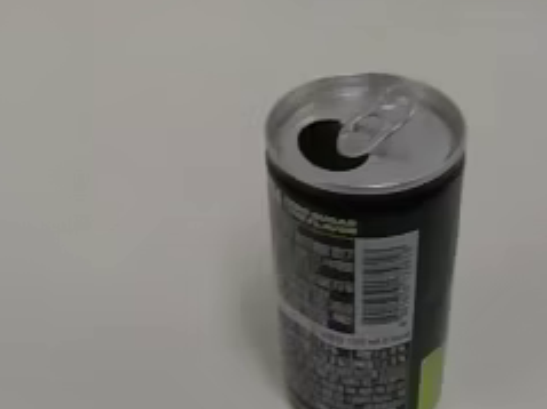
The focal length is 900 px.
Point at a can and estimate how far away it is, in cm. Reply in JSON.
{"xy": [362, 199], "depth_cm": 21.5}
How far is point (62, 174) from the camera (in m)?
0.392
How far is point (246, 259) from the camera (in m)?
0.349
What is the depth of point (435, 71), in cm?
45.1
